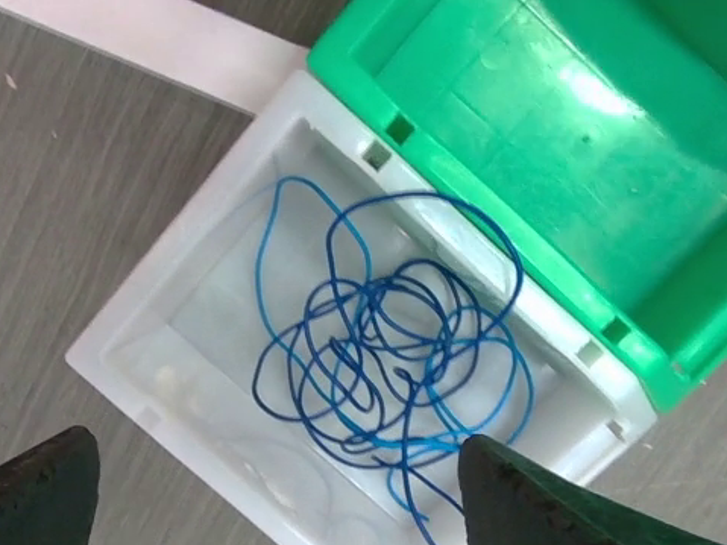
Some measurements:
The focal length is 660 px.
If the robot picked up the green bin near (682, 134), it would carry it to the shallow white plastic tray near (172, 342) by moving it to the left in the frame.
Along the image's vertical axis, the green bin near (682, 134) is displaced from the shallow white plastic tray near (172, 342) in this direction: up.
